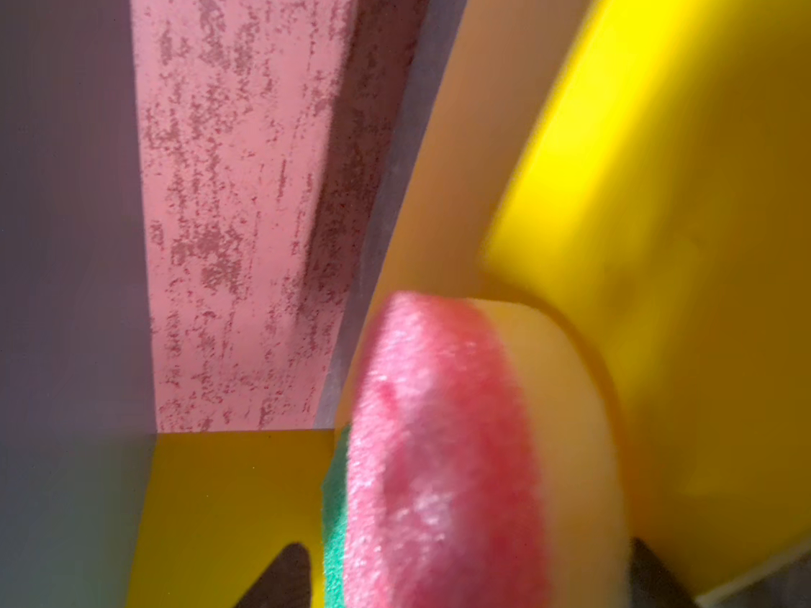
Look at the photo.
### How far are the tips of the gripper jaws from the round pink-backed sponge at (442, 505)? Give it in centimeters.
Around 1.5 cm.

